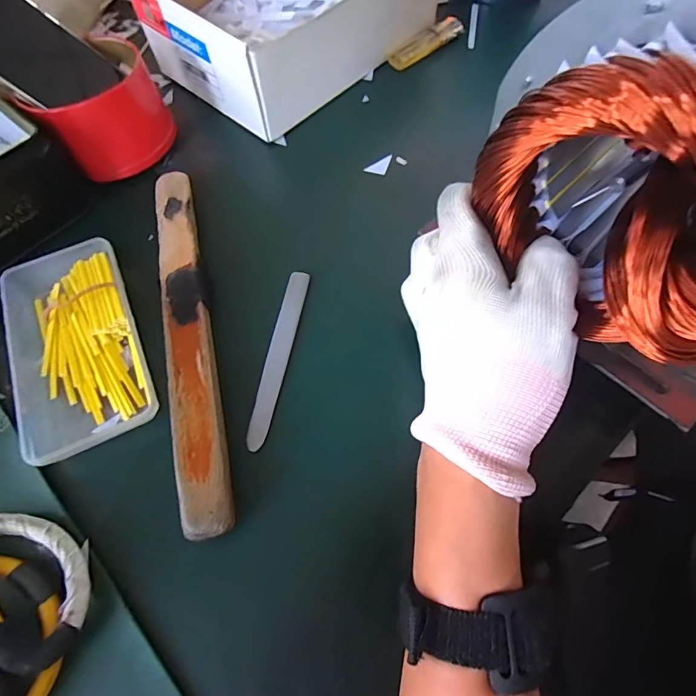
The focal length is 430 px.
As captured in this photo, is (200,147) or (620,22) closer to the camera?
(620,22)

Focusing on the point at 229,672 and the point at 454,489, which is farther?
the point at 229,672

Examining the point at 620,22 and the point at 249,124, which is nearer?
the point at 620,22

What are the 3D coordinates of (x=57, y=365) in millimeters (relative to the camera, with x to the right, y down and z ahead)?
(-197, 12, 290)

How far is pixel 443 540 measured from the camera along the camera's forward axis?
7.12 inches

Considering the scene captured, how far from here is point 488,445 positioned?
0.18 meters

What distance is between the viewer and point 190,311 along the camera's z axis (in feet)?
0.94

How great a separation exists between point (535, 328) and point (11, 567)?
295 mm

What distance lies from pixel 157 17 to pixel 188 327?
0.29 m

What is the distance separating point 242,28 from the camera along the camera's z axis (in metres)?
0.39

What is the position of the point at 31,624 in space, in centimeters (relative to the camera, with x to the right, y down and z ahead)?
(-16.0, 14.0, 21.5)

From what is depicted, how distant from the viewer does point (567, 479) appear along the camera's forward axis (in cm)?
26.4

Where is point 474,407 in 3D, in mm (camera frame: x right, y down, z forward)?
(54, 25, 182)

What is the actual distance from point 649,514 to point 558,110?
0.46m

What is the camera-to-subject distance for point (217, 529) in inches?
9.08

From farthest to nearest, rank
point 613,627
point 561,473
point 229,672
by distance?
point 613,627
point 561,473
point 229,672

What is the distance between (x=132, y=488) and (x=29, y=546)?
56 mm

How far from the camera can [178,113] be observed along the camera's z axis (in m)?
0.41

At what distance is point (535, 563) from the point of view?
0.668 ft

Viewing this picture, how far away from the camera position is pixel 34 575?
0.763 ft

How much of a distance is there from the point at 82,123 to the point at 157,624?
35.3cm

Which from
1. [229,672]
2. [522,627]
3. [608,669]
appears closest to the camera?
[522,627]

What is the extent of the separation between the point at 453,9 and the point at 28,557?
624 millimetres
